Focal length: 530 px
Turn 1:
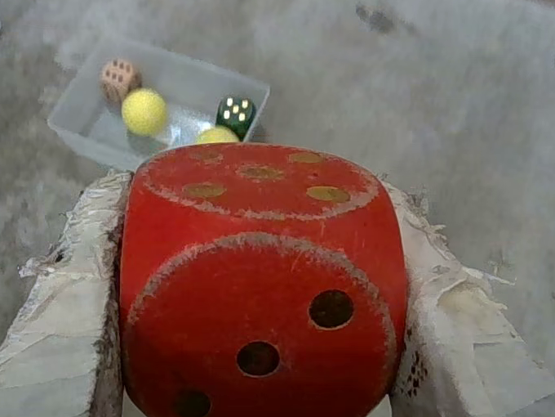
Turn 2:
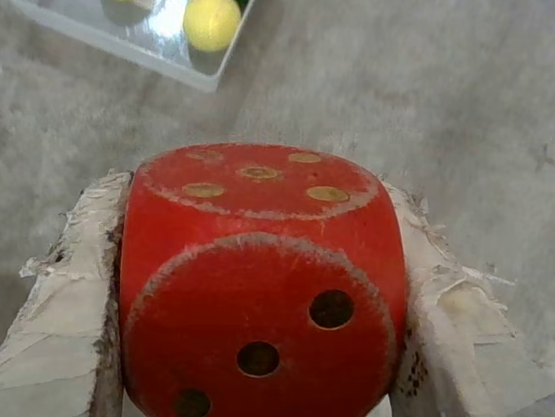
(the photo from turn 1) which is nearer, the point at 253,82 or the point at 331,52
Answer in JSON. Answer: {"answer": "point at 253,82"}
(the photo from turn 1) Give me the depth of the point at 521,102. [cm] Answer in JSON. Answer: {"answer_cm": 84.5}
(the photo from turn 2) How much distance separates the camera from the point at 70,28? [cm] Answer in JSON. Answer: {"answer_cm": 57.1}
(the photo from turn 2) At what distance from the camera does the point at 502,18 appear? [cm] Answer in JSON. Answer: {"answer_cm": 65.9}
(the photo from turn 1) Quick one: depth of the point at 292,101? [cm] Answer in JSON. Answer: {"answer_cm": 81.8}
